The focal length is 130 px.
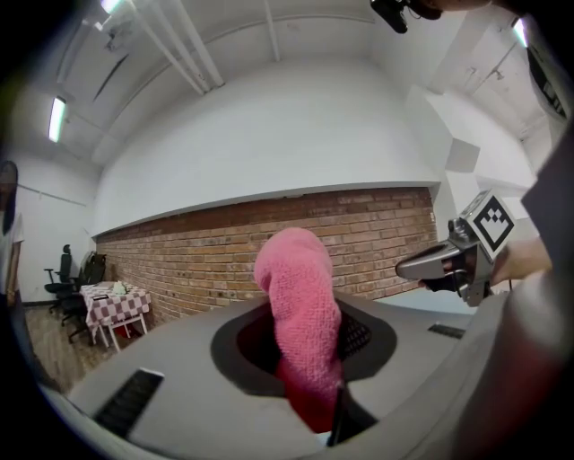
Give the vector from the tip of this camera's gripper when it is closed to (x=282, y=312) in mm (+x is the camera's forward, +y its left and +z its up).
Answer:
(-36, 15, 2)

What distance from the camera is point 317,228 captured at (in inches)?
29.25

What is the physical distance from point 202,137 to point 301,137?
733mm

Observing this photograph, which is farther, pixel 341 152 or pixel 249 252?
pixel 249 252

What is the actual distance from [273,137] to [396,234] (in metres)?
0.921

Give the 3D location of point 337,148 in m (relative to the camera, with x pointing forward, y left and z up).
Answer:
(0.653, -0.241, 0.427)

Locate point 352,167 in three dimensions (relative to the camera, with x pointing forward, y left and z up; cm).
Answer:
(63.3, -31.0, 31.0)

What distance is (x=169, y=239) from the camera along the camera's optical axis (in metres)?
0.839

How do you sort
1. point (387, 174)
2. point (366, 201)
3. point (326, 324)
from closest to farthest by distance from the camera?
1. point (326, 324)
2. point (387, 174)
3. point (366, 201)

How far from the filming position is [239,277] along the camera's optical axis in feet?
2.454

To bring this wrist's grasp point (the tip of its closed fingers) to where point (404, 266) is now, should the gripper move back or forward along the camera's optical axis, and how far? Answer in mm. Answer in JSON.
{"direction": "forward", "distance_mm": 54}

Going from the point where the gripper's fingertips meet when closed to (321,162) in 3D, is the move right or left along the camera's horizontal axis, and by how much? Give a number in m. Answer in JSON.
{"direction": "right", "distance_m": 0.139}

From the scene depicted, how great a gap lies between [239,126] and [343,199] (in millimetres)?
830

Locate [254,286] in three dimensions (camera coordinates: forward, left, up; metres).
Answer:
(0.733, 0.225, -0.340)

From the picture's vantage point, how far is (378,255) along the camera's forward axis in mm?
687

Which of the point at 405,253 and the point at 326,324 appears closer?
the point at 326,324

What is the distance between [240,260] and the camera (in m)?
0.761

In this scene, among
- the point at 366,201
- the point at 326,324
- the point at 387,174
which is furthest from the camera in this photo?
the point at 366,201

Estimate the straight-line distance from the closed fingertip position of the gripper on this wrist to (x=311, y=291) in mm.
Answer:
39

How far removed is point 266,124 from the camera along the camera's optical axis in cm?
71.7

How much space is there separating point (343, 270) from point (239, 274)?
59.9cm

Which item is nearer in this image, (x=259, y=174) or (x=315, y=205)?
(x=259, y=174)

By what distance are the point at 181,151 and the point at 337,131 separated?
111.2 cm

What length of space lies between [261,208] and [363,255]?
2.121ft

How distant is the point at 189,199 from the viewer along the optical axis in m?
0.709

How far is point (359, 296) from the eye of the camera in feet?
2.193

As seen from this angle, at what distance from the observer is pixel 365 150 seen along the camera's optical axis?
638 millimetres
